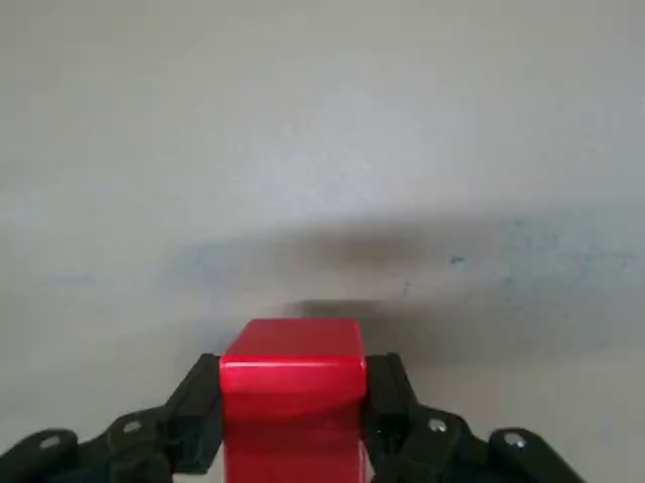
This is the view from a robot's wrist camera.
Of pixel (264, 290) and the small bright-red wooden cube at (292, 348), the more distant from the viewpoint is pixel (264, 290).
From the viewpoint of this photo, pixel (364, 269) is 23.0 cm away.
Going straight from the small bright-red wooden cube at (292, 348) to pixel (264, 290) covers 11.1 cm.
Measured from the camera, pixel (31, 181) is 24.0 cm away.
